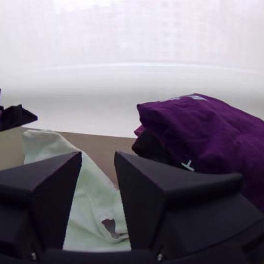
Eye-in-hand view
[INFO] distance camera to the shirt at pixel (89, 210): 36.1 centimeters
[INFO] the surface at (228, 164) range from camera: 20.9 centimeters
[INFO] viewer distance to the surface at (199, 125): 26.7 centimeters
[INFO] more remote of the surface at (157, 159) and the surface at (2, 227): the surface at (157, 159)
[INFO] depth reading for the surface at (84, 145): 51.6 centimeters
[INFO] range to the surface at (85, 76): 49.3 centimeters
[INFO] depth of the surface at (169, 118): 27.4 centimeters
